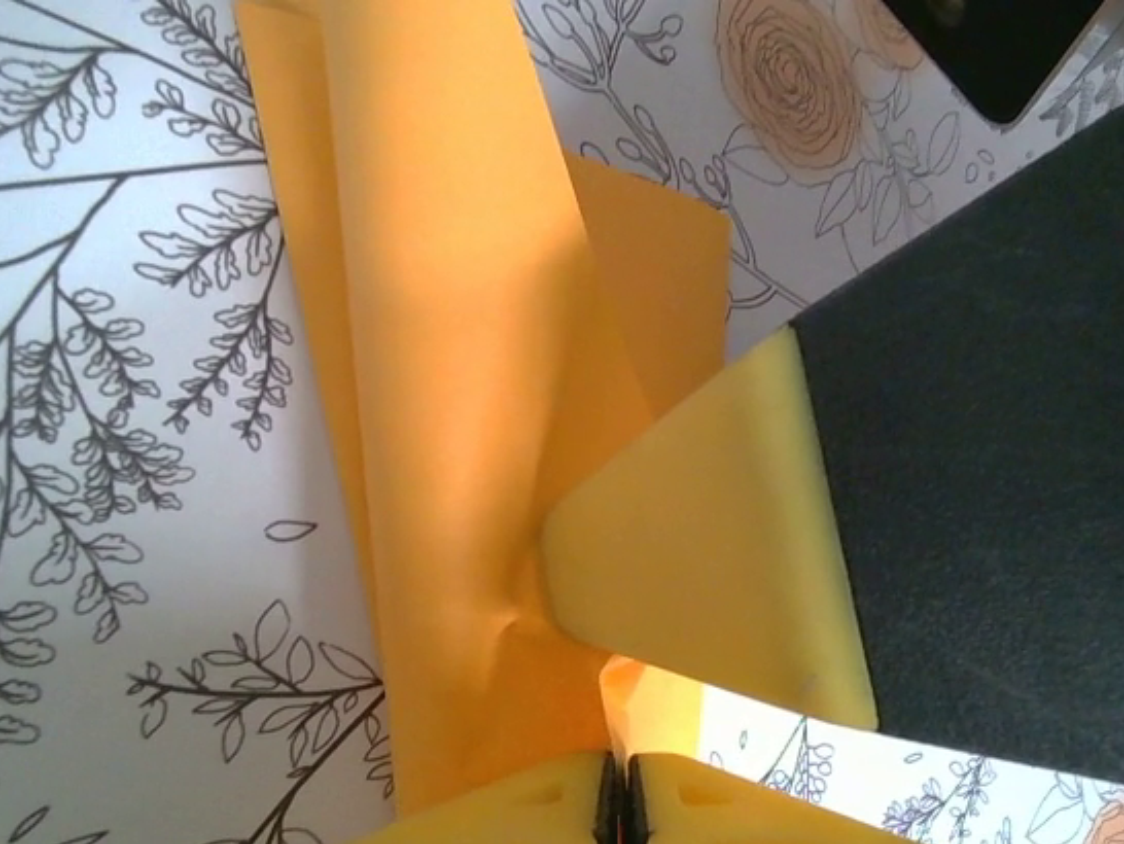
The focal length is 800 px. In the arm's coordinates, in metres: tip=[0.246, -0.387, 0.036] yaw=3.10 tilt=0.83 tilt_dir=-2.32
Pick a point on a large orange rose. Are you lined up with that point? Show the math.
Large orange rose: pixel (787, 77)
Going straight down, the gripper lands at: (541, 764)
Offset right in the picture: about 0.051 m
Offset up in the picture: about 0.119 m
Picture right, in the arm's axes = (cos(yaw), sin(yaw)) = (cos(3.10), sin(3.10)) = (-0.999, 0.042)
Picture up, in the arm's axes = (-sin(yaw), cos(yaw)) = (-0.042, -0.999)
Move = offset right * picture right + offset up * picture up = 0.051 * (-0.999, 0.042) + 0.119 * (-0.042, -0.999) = (-0.056, -0.117) m
Goal = tip + move = (0.246, -0.387) + (-0.056, -0.117) = (0.190, -0.504) m
Length of the move = sqrt((-0.056)^2 + (-0.117)^2) = 0.130 m
Lined up (within 0.02 m)? 0.130 >= 0.02, so no
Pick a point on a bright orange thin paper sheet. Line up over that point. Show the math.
Bright orange thin paper sheet: pixel (511, 299)
Going straight down, the gripper lands at: (541, 764)
Offset right in the picture: about -0.011 m
Offset up in the picture: about 0.059 m
Picture right, in the arm's axes = (cos(yaw), sin(yaw)) = (cos(3.10), sin(3.10)) = (-0.999, 0.042)
Picture up, in the arm's axes = (-sin(yaw), cos(yaw)) = (-0.042, -0.999)
Move = offset right * picture right + offset up * picture up = -0.011 * (-0.999, 0.042) + 0.059 * (-0.042, -0.999) = (0.009, -0.059) m
Goal = tip + move = (0.246, -0.387) + (0.009, -0.059) = (0.255, -0.446) m
Length of the move = sqrt(0.009^2 + (-0.059)^2) = 0.060 m
Lined up already (within 0.02 m)? 0.060 >= 0.02, so no
